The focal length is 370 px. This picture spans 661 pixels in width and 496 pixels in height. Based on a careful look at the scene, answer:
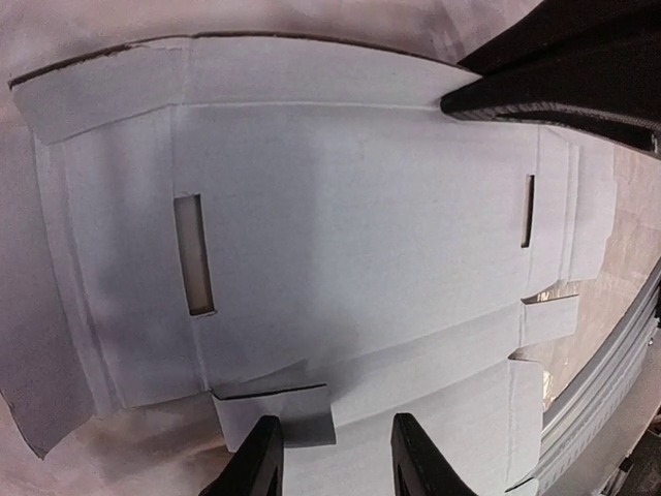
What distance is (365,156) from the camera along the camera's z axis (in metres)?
0.097

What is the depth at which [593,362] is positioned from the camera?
214 millimetres

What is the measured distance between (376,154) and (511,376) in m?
0.128

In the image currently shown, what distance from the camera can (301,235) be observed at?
9.5 cm

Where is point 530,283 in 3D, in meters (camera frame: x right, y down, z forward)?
(0.087, 0.015, 0.143)

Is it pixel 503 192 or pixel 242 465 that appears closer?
pixel 242 465

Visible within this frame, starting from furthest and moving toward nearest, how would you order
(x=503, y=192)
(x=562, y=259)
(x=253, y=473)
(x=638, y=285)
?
(x=638, y=285), (x=562, y=259), (x=503, y=192), (x=253, y=473)

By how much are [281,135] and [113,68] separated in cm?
4.4

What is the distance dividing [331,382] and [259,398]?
0.080 feet

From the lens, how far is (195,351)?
0.293ft

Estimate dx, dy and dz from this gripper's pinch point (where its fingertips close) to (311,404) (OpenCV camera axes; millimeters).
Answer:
(-7, -5, 6)

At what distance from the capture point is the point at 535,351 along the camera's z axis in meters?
0.165

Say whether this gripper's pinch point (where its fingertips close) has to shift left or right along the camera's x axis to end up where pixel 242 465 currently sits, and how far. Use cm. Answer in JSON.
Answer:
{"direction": "left", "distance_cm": 2.0}

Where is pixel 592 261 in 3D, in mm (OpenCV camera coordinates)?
(145, 7, 168)

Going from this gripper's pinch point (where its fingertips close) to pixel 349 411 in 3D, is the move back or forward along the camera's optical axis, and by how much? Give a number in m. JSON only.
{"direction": "forward", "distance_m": 0.022}

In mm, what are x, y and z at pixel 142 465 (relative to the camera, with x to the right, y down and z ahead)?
(-60, 68, 90)

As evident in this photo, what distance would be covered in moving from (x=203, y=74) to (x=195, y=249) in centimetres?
4.2

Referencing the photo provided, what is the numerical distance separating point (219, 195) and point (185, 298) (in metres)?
0.027

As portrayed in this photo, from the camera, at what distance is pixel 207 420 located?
0.097 metres

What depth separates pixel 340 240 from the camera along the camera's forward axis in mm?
100

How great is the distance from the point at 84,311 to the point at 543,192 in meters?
0.165

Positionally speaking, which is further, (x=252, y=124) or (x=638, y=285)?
(x=638, y=285)

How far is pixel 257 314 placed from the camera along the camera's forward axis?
9.4 centimetres

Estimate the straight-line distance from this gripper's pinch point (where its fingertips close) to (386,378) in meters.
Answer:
0.031

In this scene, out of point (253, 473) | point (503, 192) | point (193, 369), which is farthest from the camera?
point (503, 192)

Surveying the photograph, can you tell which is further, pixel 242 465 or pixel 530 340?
pixel 530 340

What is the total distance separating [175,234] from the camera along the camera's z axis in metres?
0.081
